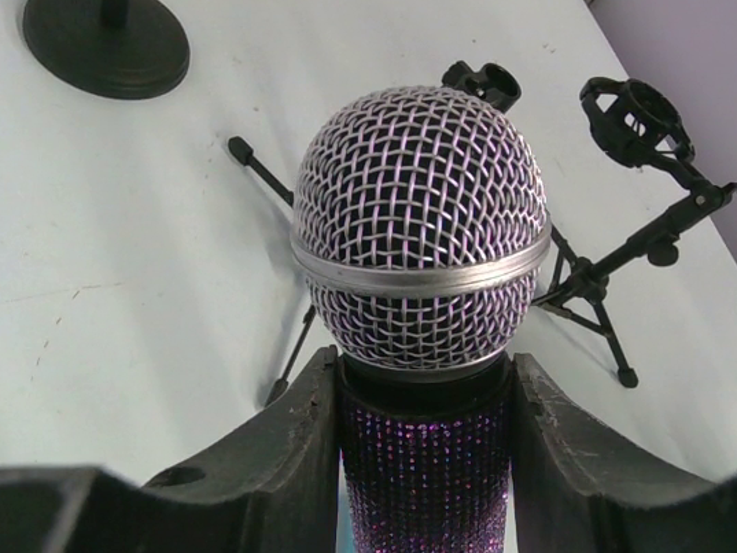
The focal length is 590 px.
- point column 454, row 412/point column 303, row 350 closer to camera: Point column 454, row 412
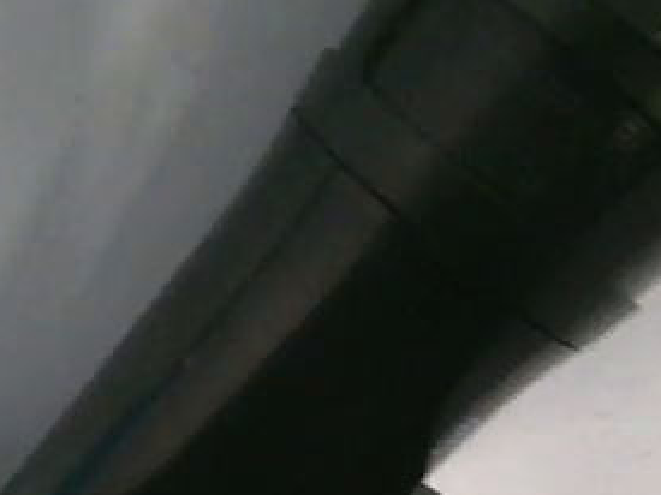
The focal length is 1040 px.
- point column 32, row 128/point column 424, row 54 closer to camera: Point column 424, row 54
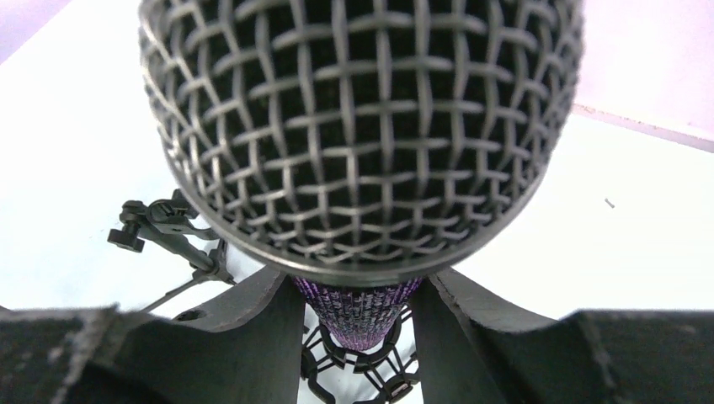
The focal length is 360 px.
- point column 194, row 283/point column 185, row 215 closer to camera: Point column 185, row 215
